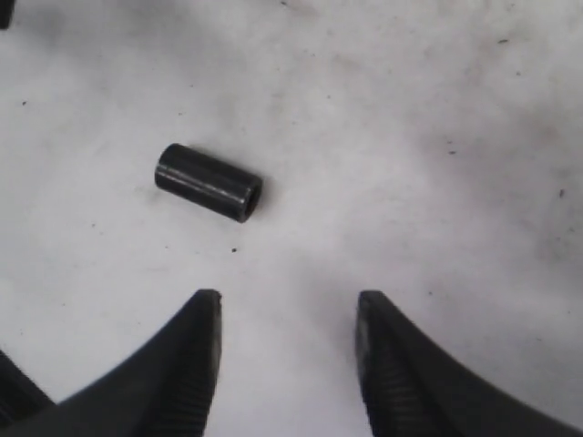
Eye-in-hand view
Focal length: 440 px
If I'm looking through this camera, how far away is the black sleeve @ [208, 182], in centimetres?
15.0
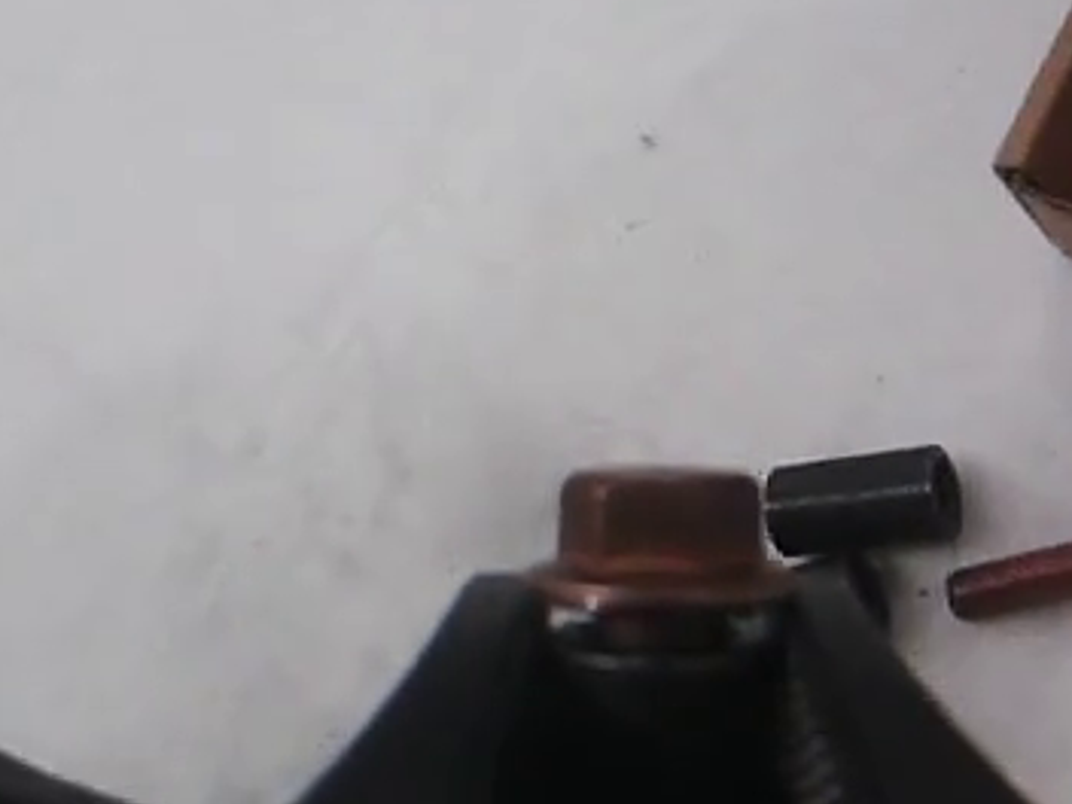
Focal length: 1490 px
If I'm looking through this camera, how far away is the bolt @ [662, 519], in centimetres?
10.6
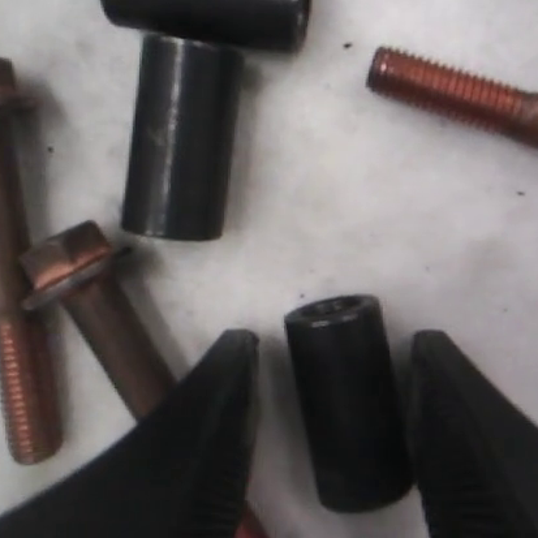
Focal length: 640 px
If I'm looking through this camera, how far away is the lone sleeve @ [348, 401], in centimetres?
11.0
